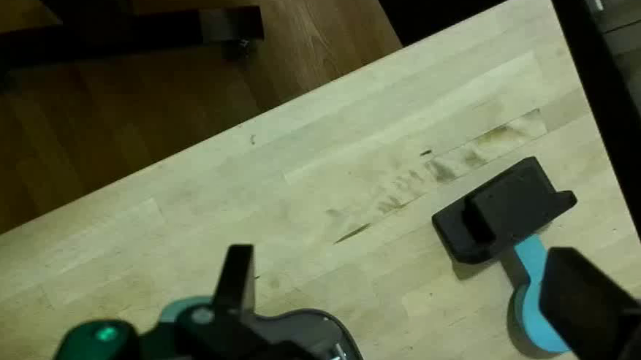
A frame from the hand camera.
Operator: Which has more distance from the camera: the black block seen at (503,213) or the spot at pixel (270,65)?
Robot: The spot at pixel (270,65)
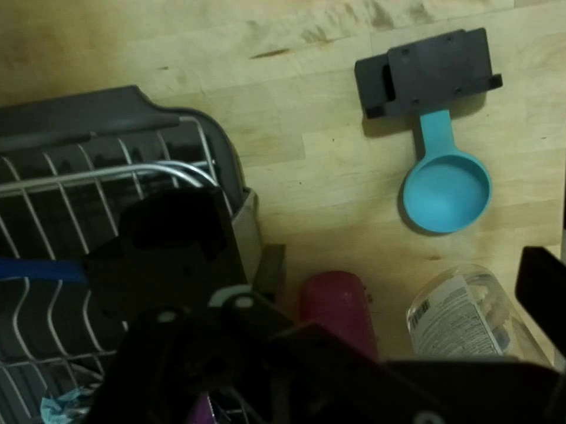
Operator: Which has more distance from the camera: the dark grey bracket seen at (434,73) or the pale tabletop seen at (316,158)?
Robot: The pale tabletop
